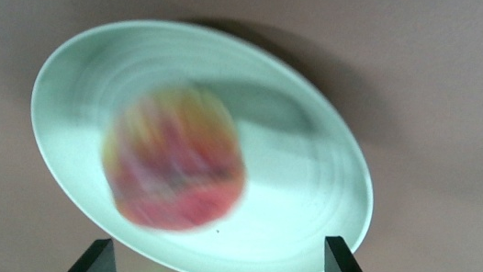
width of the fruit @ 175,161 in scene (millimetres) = 87
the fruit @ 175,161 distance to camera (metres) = 0.208
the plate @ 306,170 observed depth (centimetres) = 22.3
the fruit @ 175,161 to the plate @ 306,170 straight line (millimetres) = 81
